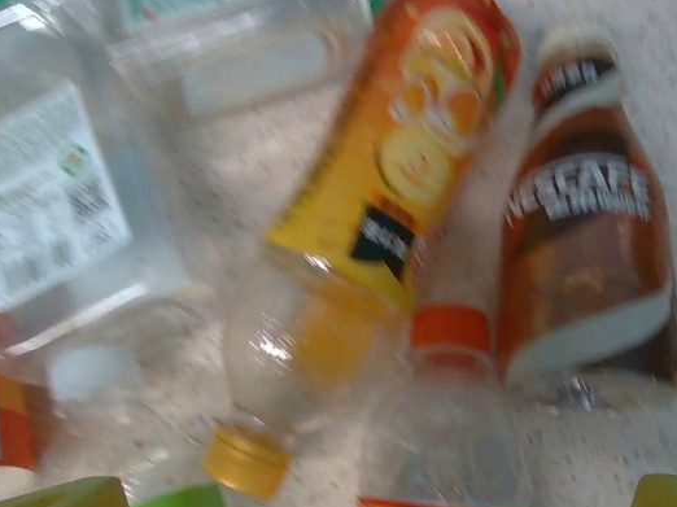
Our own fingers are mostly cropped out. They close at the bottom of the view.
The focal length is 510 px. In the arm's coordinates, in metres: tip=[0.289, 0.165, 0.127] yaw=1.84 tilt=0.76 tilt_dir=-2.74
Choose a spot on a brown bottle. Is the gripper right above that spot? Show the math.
Brown bottle: pixel (589, 257)
Spot straight below the gripper: (403, 488)
Error right in the image ≈ 0.061 m
Error up in the image ≈ 0.067 m
Image right, in the arm's axes = (cos(yaw), sin(yaw)) = (cos(1.84), sin(1.84)) = (-0.266, 0.964)
Image up, in the arm's axes = (-sin(yaw), cos(yaw)) = (-0.964, -0.266)
Move = error right * image right + error up * image up = 0.061 * (-0.266, 0.964) + 0.067 * (-0.964, -0.266) = (-0.081, 0.041) m
Target = tip + move = (0.289, 0.165) + (-0.081, 0.041) = (0.208, 0.206) m
Length of the move = sqrt((-0.081)^2 + 0.041^2) = 0.091 m
Lined up (within 0.02 m)? 0.091 >= 0.02, so no
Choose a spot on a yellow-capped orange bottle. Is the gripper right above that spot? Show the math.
Yellow-capped orange bottle: pixel (394, 167)
Spot straight below the gripper: (403, 488)
Error right in the image ≈ 0.001 m
Error up in the image ≈ 0.106 m
Image right, in the arm's axes = (cos(yaw), sin(yaw)) = (cos(1.84), sin(1.84)) = (-0.266, 0.964)
Image up, in the arm's axes = (-sin(yaw), cos(yaw)) = (-0.964, -0.266)
Move = error right * image right + error up * image up = 0.001 * (-0.266, 0.964) + 0.106 * (-0.964, -0.266) = (-0.102, -0.027) m
Target = tip + move = (0.289, 0.165) + (-0.102, -0.027) = (0.187, 0.138) m
Length of the move = sqrt((-0.102)^2 + (-0.027)^2) = 0.106 m
Lined up (within 0.02 m)? 0.106 >= 0.02, so no
